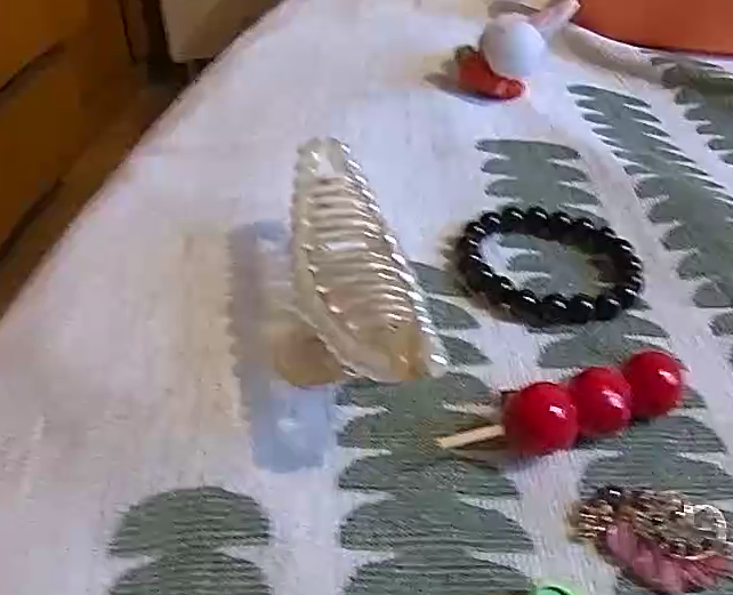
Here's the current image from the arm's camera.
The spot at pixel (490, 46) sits thirteen inches from the camera.
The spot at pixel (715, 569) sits six inches from the camera.
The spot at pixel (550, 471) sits seven inches from the camera.
